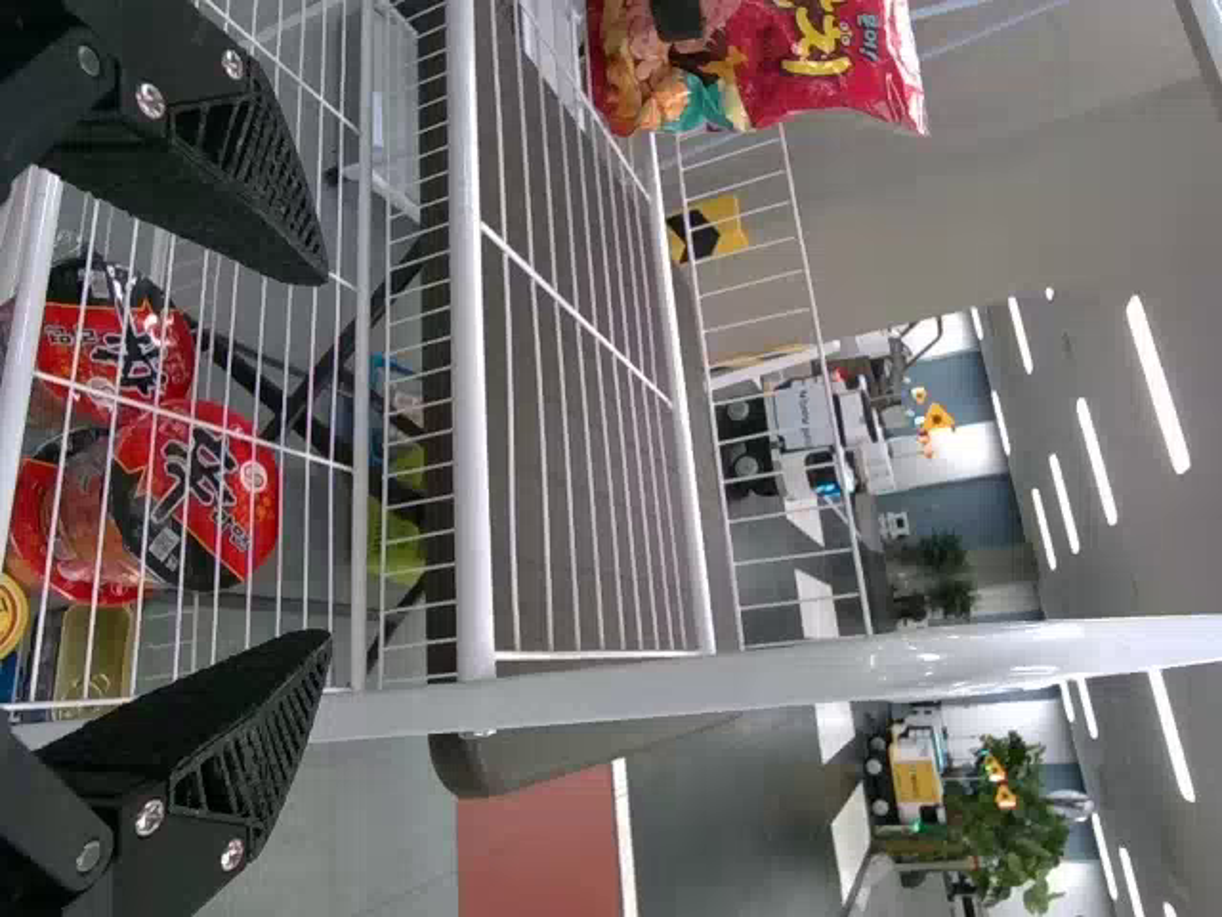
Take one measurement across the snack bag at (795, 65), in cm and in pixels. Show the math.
Real size ≈ 22.0 cm
Edges: (593, 67), (917, 65)
Size in the image = √((917 - 593)² + (67 - 65)²) = 324 px
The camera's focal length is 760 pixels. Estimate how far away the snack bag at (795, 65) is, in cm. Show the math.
Depth = focal length · real size / size in the image = 760 · 22.0 / 324 = 51.6 cm
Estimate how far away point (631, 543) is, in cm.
39.5
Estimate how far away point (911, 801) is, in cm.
720.9
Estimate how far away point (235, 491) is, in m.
0.562
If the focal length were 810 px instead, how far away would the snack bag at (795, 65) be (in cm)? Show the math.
Depth = focal length · real size / size in the image = 810 · 22.0 / 324 = 55.0 cm
